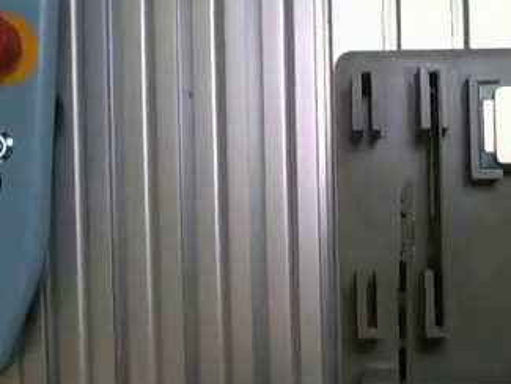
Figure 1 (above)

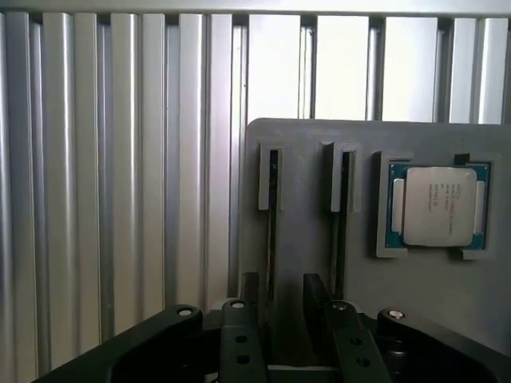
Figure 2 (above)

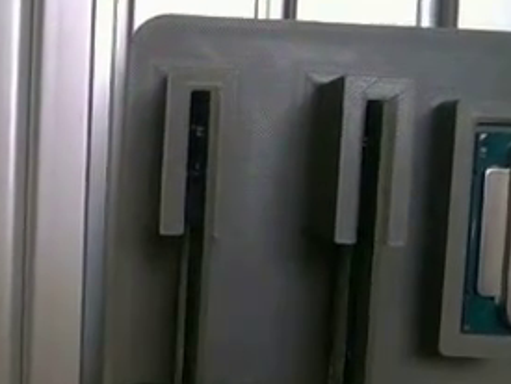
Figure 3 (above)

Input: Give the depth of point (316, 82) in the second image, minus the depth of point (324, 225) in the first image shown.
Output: -16.8 cm
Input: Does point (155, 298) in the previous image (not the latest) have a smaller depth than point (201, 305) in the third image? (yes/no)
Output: no
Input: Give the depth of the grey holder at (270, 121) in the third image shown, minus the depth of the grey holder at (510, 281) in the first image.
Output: -15.0 cm
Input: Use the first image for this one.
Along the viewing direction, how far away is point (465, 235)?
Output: roughly 33.4 cm
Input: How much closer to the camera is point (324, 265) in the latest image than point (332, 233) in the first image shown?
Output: 17.3 cm
